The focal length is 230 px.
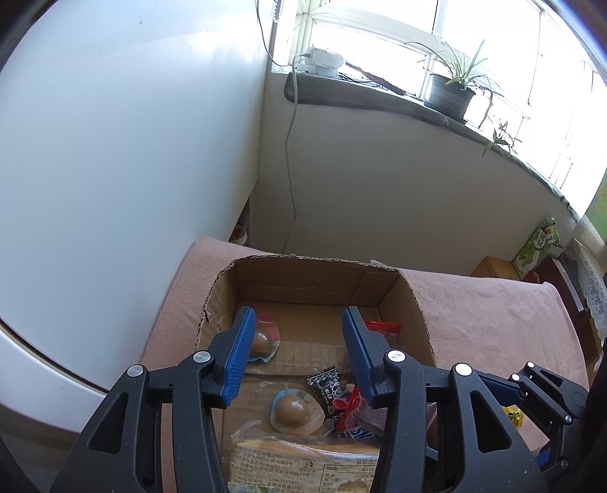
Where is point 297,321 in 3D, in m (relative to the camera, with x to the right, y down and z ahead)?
(-0.002, 0.066, 0.214)

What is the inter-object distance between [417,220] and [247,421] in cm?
70.7

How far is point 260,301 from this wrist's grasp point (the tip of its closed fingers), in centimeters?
10.2

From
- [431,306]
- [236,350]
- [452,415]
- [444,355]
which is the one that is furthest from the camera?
[431,306]

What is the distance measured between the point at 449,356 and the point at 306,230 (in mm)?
573

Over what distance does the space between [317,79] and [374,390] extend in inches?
23.00

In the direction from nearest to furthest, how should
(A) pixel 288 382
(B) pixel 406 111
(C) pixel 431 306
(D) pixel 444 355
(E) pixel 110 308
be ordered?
(E) pixel 110 308 < (A) pixel 288 382 < (D) pixel 444 355 < (C) pixel 431 306 < (B) pixel 406 111

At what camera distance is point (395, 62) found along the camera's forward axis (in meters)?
0.825

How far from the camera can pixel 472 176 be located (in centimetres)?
54.1

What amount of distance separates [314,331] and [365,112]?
516mm

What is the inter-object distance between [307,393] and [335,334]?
0.208 feet

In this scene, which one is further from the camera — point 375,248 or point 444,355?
point 375,248

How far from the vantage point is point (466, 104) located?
1.399ft

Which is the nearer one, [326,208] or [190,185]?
[190,185]

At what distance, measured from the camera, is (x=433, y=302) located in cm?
25.5

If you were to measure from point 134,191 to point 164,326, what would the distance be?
12.8cm

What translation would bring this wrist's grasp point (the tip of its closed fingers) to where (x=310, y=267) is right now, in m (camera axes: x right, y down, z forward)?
(0.010, -0.021, 0.072)

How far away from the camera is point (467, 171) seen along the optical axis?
0.533 metres

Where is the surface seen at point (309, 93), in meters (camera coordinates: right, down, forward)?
(0.024, -0.376, 0.461)

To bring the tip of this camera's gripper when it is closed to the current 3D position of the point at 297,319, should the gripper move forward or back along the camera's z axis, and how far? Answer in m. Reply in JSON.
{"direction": "forward", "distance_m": 0.085}

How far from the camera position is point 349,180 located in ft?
1.981

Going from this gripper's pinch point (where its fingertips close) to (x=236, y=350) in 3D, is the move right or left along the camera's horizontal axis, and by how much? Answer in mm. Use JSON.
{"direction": "left", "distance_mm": 23}

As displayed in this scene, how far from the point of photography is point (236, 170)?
424 mm

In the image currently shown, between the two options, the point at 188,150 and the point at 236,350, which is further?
the point at 188,150

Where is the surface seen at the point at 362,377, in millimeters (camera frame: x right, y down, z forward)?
(22, 45, 73)

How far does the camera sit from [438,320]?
9.34 inches

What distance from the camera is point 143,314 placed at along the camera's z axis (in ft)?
0.595
